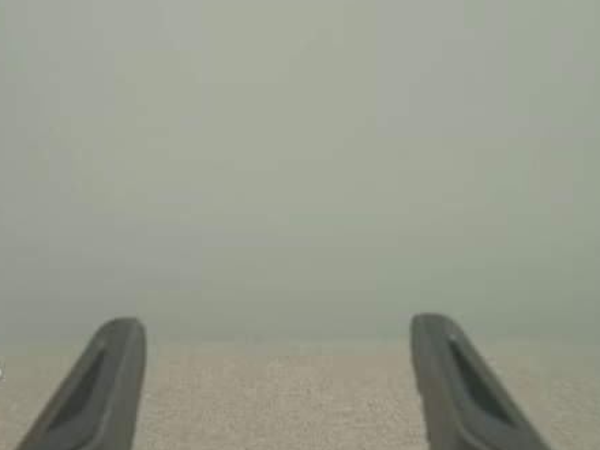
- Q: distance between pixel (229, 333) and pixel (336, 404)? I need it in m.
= 0.43
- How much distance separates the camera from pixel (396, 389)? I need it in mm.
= 455
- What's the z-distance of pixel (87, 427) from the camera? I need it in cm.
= 8
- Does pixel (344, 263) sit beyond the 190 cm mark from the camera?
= no
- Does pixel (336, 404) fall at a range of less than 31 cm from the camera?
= no
